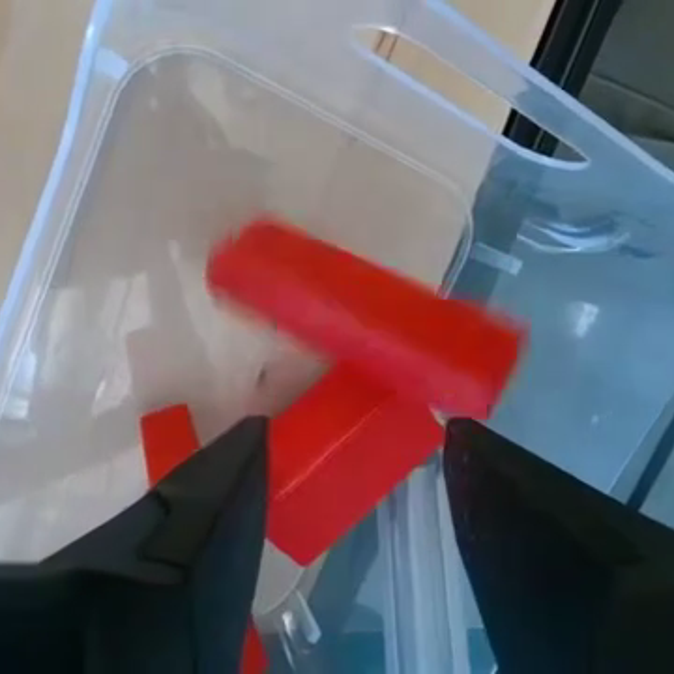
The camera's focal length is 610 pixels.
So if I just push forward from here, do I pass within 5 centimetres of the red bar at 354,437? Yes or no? Yes
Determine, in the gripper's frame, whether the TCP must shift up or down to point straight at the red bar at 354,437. Down
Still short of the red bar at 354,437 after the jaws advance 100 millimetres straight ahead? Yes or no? No
